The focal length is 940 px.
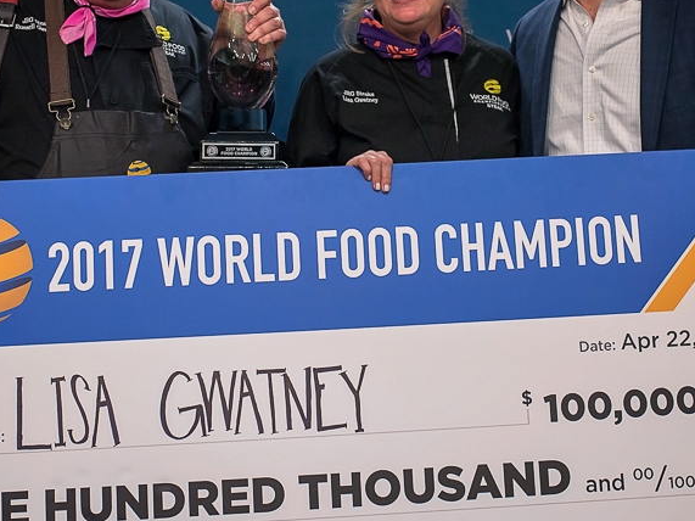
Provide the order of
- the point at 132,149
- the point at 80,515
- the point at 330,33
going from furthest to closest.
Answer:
1. the point at 330,33
2. the point at 132,149
3. the point at 80,515

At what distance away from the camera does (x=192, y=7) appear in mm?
3048

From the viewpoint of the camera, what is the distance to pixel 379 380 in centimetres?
186

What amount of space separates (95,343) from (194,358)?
20cm

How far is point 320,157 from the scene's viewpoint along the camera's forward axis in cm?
221

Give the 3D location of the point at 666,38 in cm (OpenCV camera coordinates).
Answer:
(75, -52, 219)

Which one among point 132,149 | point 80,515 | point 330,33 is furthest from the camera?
point 330,33

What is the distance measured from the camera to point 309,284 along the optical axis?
188 cm

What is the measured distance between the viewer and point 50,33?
2.21 meters

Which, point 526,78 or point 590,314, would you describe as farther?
point 526,78

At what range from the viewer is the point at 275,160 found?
2.00 metres

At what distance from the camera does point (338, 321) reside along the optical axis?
1.88 m

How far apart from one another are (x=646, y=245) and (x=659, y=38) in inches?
22.8

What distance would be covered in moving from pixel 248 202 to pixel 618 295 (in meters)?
0.77

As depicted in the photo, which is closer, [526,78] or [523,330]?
[523,330]

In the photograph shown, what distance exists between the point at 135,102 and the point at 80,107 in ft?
0.42

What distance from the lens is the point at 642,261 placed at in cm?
191

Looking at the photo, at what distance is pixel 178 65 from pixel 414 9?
1.98 feet

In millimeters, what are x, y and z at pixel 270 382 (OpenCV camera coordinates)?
(-152, 241, 1855)

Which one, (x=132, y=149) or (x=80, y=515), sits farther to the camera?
(x=132, y=149)

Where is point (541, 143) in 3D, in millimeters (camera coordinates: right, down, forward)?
(471, -287, 2278)

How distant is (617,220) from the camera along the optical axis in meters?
1.92

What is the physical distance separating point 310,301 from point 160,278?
0.31 metres
